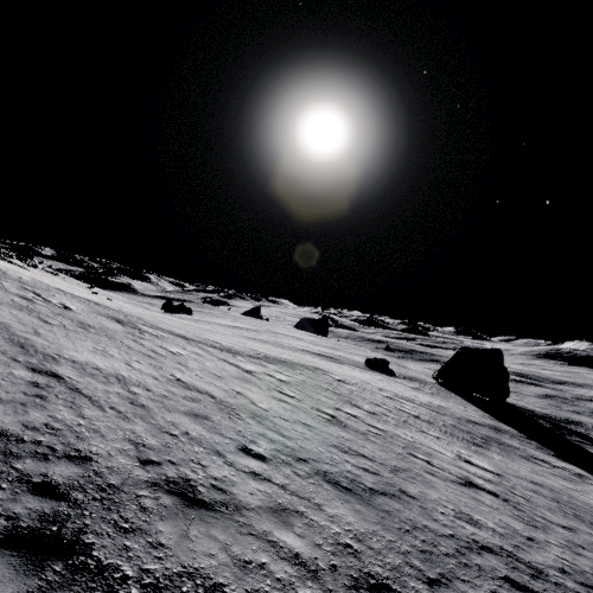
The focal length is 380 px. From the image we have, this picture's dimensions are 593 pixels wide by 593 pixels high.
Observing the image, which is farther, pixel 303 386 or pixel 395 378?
pixel 395 378

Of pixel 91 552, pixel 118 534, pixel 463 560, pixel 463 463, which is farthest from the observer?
pixel 463 463

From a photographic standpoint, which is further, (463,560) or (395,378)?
(395,378)

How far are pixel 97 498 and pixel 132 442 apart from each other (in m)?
2.00

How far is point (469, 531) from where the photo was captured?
31.7ft

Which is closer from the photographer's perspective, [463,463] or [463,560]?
[463,560]

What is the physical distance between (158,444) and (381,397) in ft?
58.8

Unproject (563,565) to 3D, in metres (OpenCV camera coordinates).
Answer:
(6.79, 6.84, 9.63)

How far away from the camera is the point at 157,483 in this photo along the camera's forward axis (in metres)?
7.30

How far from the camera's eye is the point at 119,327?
18333 mm

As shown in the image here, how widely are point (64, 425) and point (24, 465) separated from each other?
1611 millimetres

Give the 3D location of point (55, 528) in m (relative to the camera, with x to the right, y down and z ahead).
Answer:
(-3.44, 3.33, 5.55)

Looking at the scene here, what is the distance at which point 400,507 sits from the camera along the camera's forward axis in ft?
31.8

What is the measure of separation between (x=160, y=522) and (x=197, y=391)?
6.72m

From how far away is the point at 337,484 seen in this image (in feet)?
32.0

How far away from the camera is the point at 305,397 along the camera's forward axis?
17.2 metres

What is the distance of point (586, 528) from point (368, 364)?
33.0 meters

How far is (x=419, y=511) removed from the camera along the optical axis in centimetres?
980

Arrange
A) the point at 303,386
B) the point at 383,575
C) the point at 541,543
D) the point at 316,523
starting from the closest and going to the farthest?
the point at 383,575 < the point at 316,523 < the point at 541,543 < the point at 303,386

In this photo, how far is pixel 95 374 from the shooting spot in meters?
11.4

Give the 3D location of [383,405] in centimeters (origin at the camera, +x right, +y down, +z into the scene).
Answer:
(505, 632, 2190)

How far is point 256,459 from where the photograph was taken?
958 centimetres

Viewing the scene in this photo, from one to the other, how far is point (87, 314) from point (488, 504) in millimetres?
18357
